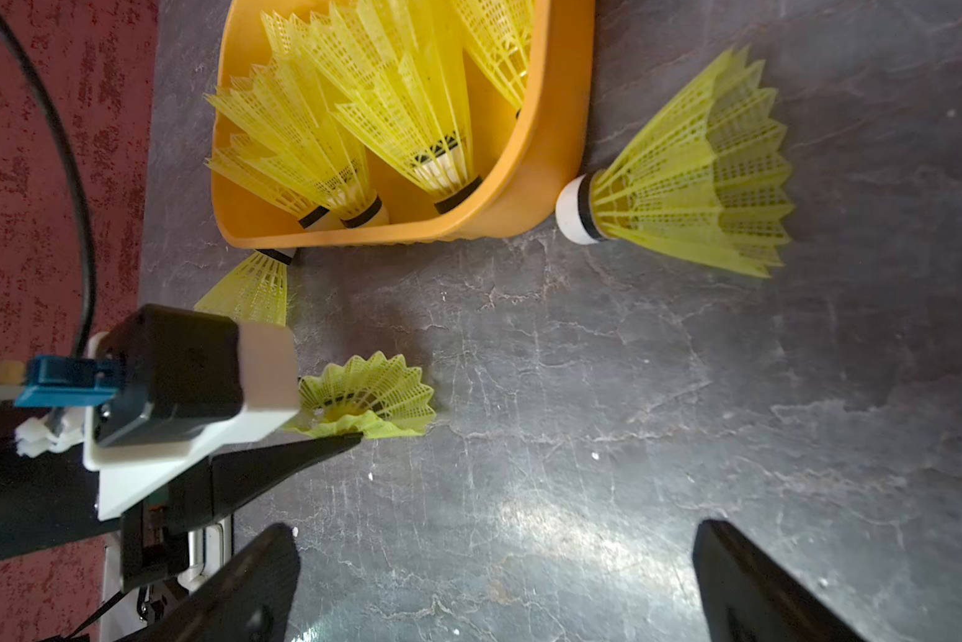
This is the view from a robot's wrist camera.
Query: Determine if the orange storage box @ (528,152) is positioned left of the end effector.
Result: No.
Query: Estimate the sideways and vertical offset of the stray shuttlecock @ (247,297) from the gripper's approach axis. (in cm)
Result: Left by 17.8 centimeters, down by 3.7 centimeters.
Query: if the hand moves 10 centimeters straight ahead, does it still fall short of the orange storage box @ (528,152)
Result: No.
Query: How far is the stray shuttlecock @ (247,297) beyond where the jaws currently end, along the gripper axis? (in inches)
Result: 8.2 inches.
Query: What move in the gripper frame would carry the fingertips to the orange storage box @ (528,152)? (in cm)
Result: Right by 1.0 centimeters, up by 6.9 centimeters, forward by 8.6 centimeters.
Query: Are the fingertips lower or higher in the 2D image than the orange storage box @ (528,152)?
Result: Lower.
